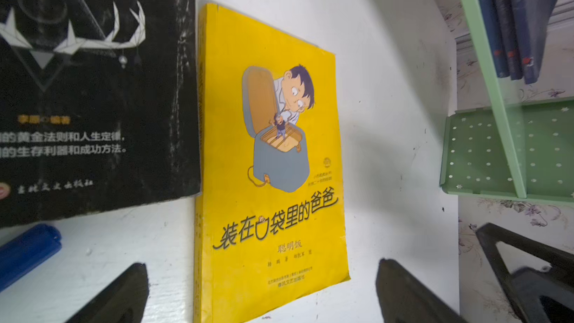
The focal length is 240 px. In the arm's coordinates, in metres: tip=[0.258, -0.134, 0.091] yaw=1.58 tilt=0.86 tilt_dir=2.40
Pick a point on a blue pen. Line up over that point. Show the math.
Blue pen: at (1, 267)
Where the gripper would land: (183, 232)
Gap right in the image ≈ -0.082 m
Gap up in the image ≈ 0.002 m
Image right, in the arm's axes = (cos(yaw), sin(yaw)) = (cos(1.58), sin(1.58)) = (-0.009, 1.000)
Image up, in the arm's axes = (-sin(yaw), cos(yaw)) = (-1.000, -0.009)
Move = gap right × image right + gap up × image up = -0.082 × (-0.009, 1.000) + 0.002 × (-1.000, -0.009) = (-0.001, -0.082) m
Target = tip + move = (0.258, -0.134) + (-0.001, -0.082) = (0.257, -0.216) m
Distance to move = √((-0.001)² + (-0.082)²) = 0.082 m
Lined up to begin with (within 0.02 m)? 0.082 ≥ 0.02, so no
